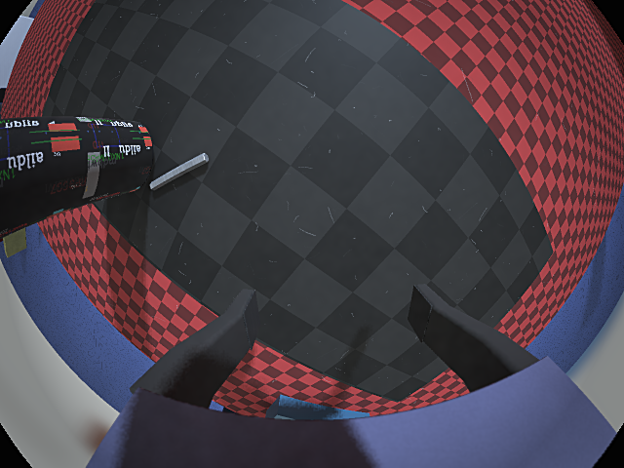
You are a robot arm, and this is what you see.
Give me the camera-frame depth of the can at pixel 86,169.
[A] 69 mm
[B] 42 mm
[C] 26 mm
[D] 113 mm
[A]
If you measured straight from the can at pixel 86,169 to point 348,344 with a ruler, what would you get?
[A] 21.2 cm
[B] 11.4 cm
[A]
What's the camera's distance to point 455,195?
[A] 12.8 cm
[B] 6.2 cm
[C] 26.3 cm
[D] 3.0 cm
[A]
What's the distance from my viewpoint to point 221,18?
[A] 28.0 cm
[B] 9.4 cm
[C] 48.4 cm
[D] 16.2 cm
[B]
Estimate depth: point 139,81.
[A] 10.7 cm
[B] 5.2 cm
[A]
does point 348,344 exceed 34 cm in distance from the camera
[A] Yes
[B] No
[B]
